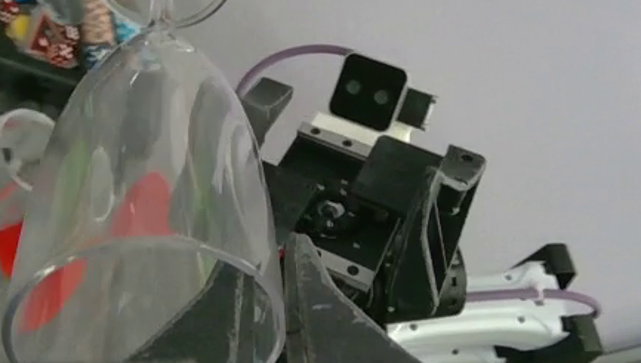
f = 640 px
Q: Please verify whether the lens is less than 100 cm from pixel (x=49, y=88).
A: yes
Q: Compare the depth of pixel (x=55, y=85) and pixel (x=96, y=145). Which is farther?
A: pixel (x=55, y=85)
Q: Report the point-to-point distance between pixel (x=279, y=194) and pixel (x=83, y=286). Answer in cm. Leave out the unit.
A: 21
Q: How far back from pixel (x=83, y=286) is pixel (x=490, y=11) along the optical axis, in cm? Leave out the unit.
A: 63
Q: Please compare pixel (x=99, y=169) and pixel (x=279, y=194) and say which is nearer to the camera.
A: pixel (x=99, y=169)
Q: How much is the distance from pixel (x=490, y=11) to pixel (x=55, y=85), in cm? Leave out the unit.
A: 49
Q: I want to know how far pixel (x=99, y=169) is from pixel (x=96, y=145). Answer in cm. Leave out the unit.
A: 1
